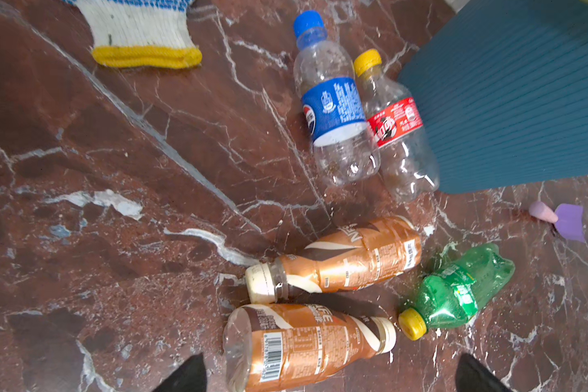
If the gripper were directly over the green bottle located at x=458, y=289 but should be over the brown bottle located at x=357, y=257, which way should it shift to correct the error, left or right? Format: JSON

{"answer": "left"}

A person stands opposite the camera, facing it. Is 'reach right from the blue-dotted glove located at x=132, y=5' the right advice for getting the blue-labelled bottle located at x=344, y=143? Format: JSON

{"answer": "no"}

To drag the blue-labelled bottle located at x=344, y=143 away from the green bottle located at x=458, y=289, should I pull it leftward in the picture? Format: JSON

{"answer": "yes"}

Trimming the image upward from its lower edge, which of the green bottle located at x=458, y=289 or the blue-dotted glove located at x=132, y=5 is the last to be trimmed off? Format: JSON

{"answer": "the blue-dotted glove"}

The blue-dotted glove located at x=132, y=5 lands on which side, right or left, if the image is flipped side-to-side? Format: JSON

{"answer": "right"}

